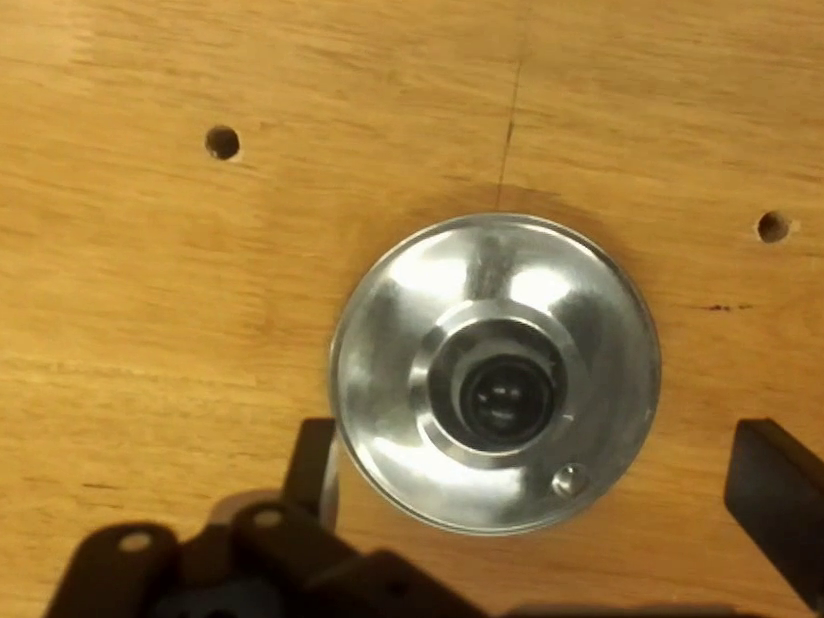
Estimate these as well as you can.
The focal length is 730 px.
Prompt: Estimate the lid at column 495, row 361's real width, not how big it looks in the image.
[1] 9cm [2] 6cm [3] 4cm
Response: 1

